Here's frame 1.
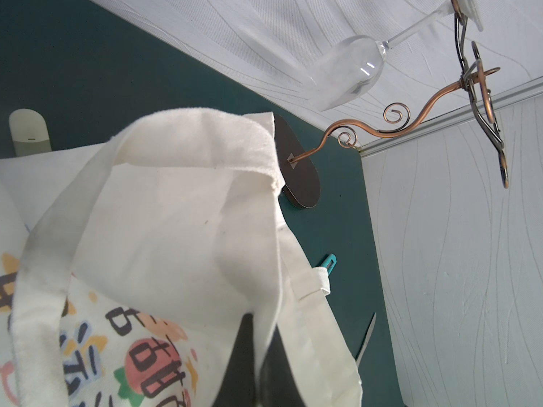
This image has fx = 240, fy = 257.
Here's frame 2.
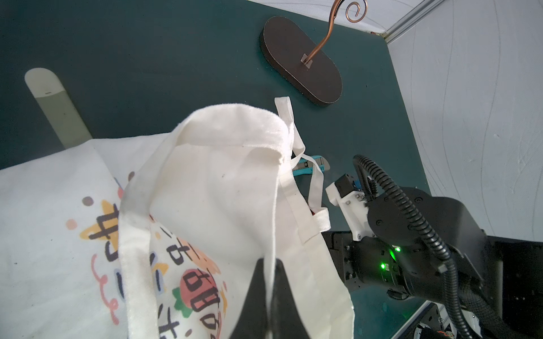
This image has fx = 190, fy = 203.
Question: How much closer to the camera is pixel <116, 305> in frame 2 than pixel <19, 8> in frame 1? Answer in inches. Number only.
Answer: 2.7

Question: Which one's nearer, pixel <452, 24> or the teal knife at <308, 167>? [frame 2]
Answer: teal knife at <308, 167>

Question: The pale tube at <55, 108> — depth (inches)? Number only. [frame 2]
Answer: 8.7

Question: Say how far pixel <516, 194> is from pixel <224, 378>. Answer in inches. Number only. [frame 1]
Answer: 31.9

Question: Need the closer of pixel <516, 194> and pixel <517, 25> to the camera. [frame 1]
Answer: pixel <517, 25>

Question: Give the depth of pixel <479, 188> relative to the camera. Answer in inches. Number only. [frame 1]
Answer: 25.9

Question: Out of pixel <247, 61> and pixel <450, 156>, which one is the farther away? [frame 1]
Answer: pixel <450, 156>

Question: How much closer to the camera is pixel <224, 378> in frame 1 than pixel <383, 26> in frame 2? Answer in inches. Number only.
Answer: 21.7

